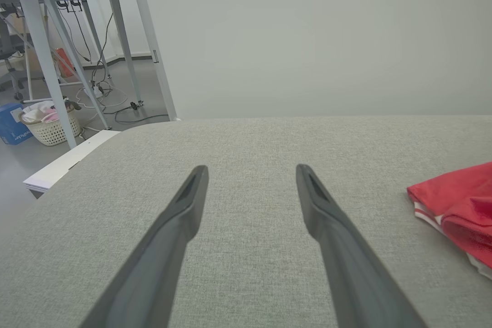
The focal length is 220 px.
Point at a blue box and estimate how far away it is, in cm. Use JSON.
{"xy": [13, 131], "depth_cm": 124.7}
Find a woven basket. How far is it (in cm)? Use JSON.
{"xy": [48, 132], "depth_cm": 115.1}
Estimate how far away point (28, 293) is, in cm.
18.9
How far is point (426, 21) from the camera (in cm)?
48.1
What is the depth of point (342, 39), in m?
0.53
